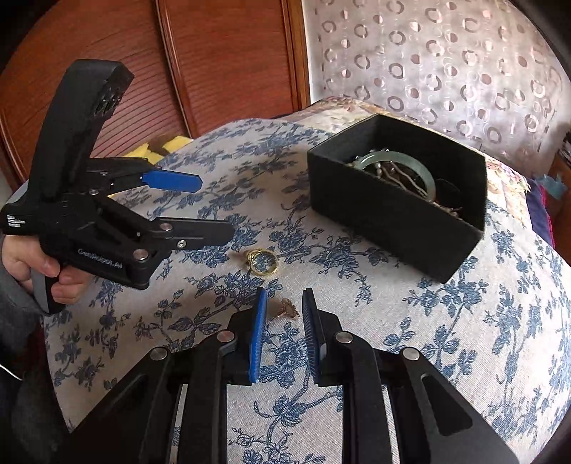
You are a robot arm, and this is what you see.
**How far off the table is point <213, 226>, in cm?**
~4.0cm

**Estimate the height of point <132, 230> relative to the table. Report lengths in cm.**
~7.1cm

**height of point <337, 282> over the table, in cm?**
~0.0cm

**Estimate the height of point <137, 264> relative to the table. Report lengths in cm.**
~7.1cm

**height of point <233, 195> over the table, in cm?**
~0.0cm

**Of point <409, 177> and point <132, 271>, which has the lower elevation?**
point <409, 177>

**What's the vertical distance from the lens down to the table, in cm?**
~12.9cm

